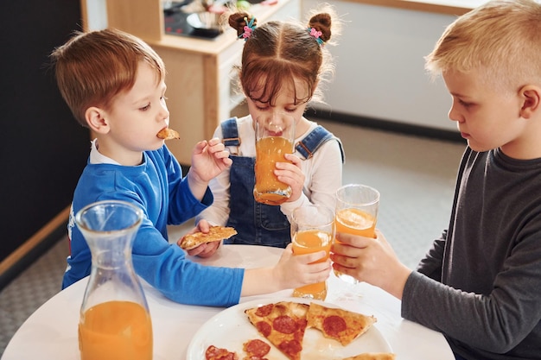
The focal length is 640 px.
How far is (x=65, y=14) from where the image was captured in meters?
2.80

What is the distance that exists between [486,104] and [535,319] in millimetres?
449

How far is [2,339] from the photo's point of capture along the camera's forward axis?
7.96 ft

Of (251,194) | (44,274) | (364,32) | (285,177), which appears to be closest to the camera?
(285,177)

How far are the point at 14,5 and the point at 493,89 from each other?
1.97 meters

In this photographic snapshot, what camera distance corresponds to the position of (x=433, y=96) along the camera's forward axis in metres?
3.96

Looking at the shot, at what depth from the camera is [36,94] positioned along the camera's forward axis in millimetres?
2762

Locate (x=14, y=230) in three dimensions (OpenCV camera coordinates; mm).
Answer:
(-1117, 219, 2787)

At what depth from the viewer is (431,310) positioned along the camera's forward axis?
133cm

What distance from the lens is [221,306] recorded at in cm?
139

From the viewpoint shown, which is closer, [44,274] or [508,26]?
[508,26]

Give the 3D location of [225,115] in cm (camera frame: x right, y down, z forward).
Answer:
(-23, -32, 319)

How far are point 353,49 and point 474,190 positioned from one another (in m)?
2.60

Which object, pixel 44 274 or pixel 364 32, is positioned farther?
pixel 364 32

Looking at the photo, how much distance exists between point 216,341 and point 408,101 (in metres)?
3.05

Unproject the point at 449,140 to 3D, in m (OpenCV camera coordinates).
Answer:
(1.14, -0.25, 4.06)

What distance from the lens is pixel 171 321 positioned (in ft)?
4.42

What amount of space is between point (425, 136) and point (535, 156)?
2.77m

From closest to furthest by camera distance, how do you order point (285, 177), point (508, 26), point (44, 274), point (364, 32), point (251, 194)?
point (508, 26) → point (285, 177) → point (251, 194) → point (44, 274) → point (364, 32)

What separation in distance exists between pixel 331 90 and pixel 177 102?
4.53ft

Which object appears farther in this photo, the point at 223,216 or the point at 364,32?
the point at 364,32

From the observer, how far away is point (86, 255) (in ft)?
5.06

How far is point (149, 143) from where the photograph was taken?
1545mm
